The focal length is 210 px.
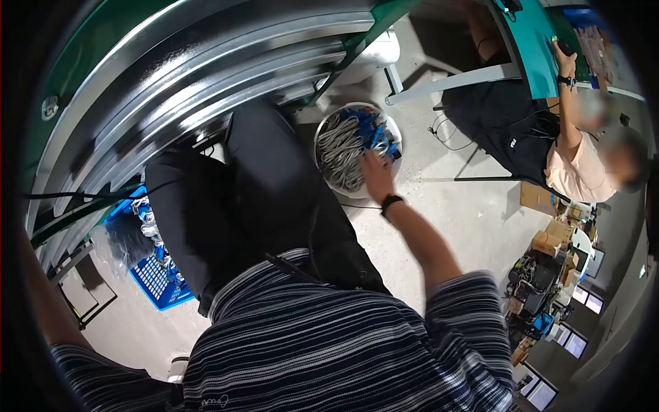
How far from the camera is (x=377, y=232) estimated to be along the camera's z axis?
1.114m

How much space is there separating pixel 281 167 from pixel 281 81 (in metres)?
0.176

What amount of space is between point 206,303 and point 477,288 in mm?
482

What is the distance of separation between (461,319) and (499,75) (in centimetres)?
58.0

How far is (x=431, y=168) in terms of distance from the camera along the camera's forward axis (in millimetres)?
1126

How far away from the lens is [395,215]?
0.488 meters

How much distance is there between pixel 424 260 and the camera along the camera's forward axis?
1.242 feet

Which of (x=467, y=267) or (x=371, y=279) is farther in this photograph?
(x=467, y=267)

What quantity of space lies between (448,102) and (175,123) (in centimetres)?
121.6

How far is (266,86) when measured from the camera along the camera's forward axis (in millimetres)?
346

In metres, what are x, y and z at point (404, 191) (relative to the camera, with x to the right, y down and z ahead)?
(0.344, -0.091, 1.100)

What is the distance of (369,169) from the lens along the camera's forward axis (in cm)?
55.3

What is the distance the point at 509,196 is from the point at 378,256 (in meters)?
1.441

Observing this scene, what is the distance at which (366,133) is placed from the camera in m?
0.600

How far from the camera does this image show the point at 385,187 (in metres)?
0.548

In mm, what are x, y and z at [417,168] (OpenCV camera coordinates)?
(420, -217, 1092)

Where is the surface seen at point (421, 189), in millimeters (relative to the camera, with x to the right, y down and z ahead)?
(451, -104, 1123)

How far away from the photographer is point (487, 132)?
77.6cm

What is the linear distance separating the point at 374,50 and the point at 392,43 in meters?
0.069

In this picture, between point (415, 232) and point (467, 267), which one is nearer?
point (415, 232)
